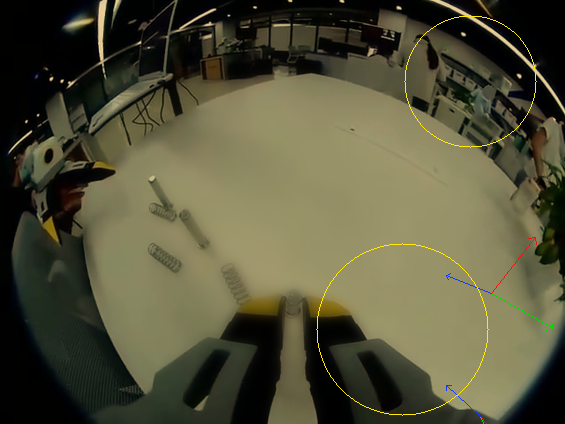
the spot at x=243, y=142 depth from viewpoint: 0.34 m.
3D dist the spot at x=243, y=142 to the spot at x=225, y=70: 4.91 m.
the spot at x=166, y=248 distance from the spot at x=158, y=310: 0.08 m.
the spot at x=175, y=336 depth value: 0.14 m.
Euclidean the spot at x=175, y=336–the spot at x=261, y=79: 4.82 m.
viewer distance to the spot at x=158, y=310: 0.15 m.
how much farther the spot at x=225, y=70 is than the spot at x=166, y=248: 3.24 m.
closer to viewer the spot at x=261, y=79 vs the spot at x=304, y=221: The spot at x=304, y=221.
